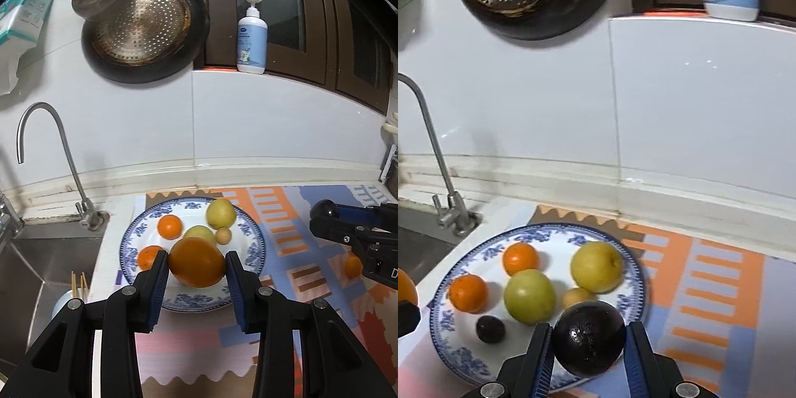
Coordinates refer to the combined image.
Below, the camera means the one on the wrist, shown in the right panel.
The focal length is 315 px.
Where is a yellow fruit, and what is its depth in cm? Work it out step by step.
Pixel: (597, 267)
Edge pixels: (569, 268), (624, 268)
Span in the image = 624 - 569 = 55 px
Physical span ~ 5.1 cm
Distance = focal length * physical span / span in the image = 315 * 5.1 / 55 = 29.2 cm
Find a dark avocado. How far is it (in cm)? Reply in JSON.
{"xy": [589, 338], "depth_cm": 10.8}
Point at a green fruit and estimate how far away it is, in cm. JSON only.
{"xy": [529, 295], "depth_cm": 26.2}
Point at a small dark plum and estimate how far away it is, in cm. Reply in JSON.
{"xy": [491, 329], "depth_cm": 25.9}
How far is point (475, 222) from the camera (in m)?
0.456
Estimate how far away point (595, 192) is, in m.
0.404
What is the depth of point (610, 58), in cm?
29.6
